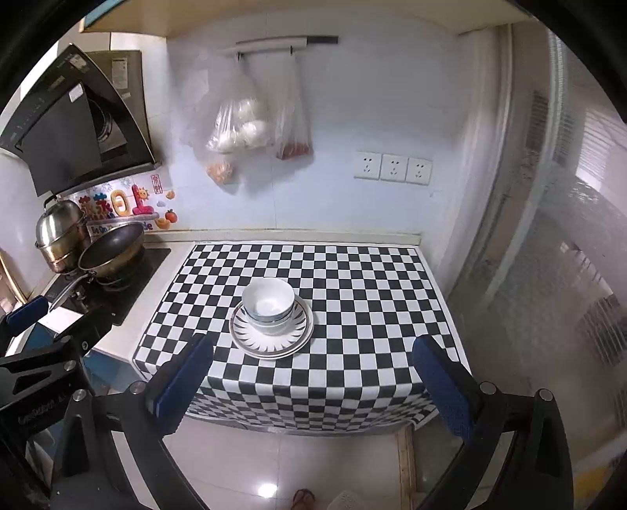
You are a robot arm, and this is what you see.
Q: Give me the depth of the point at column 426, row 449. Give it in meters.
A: approx. 0.76m
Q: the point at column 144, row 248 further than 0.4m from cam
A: yes
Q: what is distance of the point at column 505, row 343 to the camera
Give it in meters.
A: approx. 0.50m
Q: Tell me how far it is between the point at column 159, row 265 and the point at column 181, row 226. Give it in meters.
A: approx. 0.20m
